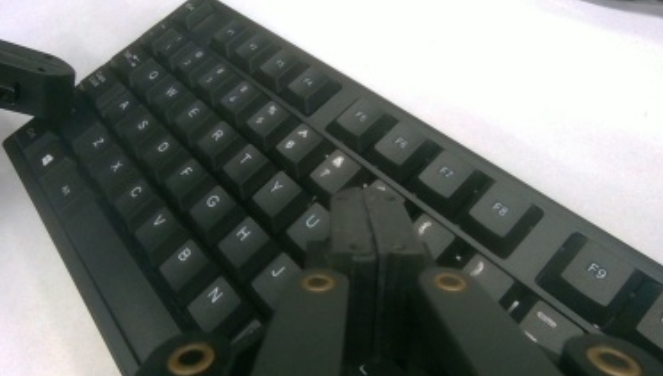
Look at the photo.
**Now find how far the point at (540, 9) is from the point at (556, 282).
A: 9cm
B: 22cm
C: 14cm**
C

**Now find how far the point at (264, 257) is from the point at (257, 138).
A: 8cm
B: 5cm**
B

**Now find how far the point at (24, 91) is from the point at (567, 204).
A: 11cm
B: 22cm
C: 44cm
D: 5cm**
B

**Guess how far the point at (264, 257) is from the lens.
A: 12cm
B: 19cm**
A

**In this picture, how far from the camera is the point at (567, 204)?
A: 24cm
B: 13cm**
B

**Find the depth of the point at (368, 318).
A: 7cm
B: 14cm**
A

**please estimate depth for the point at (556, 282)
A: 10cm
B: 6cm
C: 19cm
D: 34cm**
A

